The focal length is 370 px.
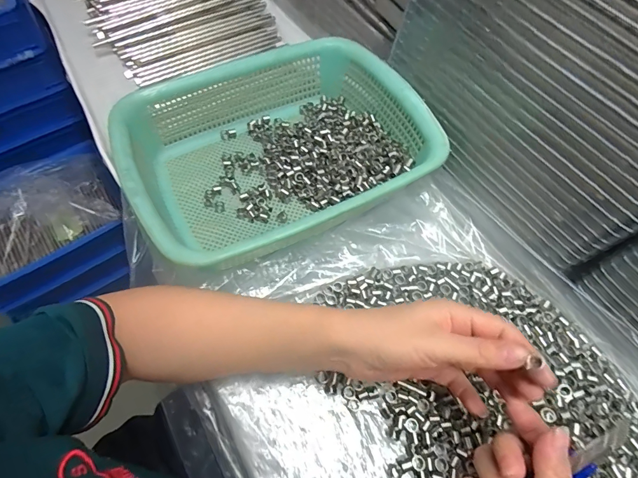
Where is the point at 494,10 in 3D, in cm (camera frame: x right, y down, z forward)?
(13.5, -17.7, 29.9)

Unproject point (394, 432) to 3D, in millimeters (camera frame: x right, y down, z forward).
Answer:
(60, 157, 307)

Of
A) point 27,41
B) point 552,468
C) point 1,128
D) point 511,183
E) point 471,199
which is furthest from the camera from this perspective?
point 1,128

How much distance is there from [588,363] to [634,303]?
65 millimetres

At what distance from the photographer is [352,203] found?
328mm

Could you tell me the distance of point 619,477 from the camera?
0.296m

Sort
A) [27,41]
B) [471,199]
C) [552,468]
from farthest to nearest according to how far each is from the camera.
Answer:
[27,41] → [471,199] → [552,468]

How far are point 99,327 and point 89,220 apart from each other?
2.323 feet

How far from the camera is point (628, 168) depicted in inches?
11.07

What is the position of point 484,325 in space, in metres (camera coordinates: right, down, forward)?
(0.110, 0.058, 0.258)

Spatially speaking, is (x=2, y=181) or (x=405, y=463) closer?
(x=405, y=463)

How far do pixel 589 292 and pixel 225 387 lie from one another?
0.334m

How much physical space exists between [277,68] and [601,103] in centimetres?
31.0

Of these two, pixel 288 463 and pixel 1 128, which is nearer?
pixel 288 463

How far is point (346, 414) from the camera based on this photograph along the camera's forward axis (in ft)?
1.035

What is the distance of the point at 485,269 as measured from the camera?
15.07 inches

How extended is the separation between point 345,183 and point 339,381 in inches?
7.92

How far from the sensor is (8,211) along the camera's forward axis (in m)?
0.849

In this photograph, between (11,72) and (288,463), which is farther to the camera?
(11,72)

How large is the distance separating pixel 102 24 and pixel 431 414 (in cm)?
62.0

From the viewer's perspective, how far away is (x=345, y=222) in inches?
15.68

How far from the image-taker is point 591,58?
10.50 inches

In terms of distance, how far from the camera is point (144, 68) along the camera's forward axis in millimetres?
497
